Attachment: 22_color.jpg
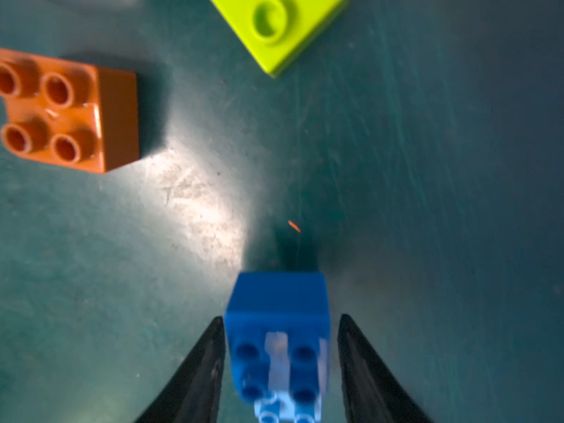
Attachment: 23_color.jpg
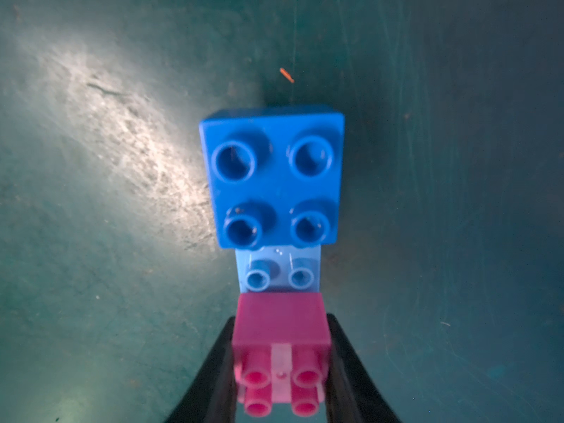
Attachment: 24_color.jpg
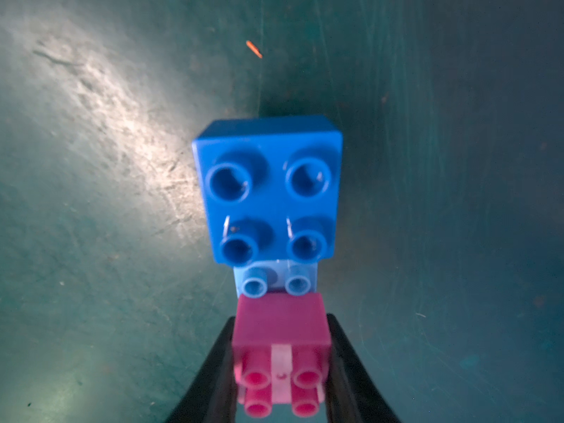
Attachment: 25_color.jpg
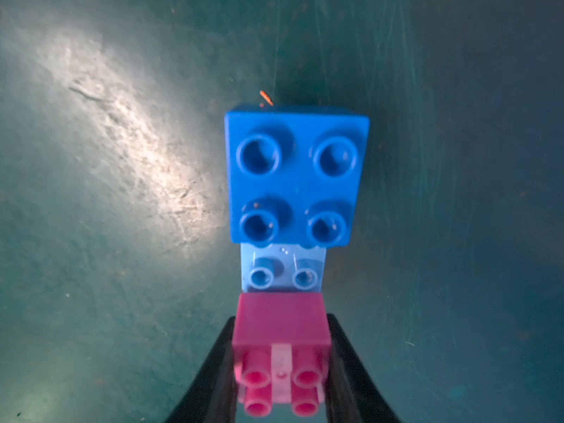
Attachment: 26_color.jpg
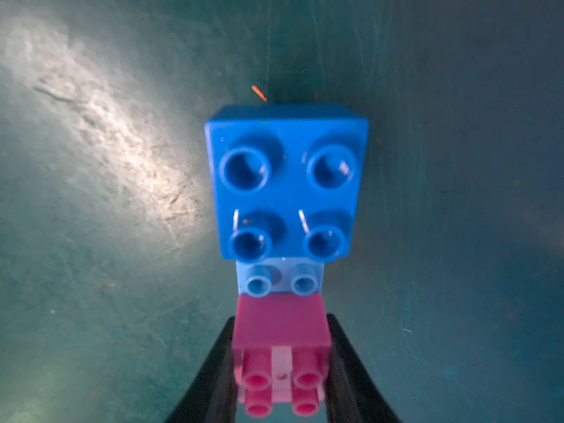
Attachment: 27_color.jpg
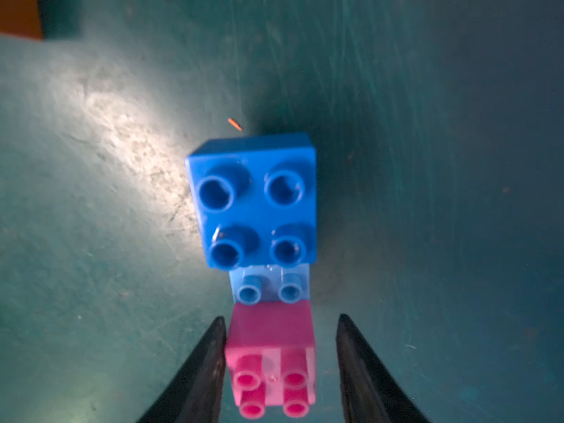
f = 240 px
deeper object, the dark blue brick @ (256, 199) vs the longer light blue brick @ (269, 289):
the longer light blue brick
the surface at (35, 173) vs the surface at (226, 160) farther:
the surface at (35, 173)
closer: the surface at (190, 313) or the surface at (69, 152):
the surface at (69, 152)
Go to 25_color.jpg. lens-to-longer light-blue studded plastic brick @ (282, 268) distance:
86 mm
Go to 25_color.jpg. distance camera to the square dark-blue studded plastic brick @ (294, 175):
64 mm
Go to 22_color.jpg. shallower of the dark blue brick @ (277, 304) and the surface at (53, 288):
the dark blue brick @ (277, 304)
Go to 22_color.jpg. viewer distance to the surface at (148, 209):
102 mm
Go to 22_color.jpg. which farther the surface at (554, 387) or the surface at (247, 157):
the surface at (554, 387)
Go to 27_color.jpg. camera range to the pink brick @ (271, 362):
86 mm
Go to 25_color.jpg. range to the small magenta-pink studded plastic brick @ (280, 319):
82 mm
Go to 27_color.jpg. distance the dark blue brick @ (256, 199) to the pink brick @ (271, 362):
57 mm
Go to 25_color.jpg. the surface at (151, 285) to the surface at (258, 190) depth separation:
51 mm
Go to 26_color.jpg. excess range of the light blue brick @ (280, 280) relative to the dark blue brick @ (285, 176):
25 mm
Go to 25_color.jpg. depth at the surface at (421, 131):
93 mm
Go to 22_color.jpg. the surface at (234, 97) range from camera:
85 mm
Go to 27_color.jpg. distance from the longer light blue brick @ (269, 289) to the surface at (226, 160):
51 mm
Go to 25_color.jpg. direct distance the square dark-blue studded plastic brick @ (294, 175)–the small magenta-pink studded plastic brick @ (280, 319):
48 mm
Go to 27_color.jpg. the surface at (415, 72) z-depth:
85 mm
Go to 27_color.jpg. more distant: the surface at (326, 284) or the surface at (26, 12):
the surface at (326, 284)
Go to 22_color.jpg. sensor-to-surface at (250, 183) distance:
95 mm
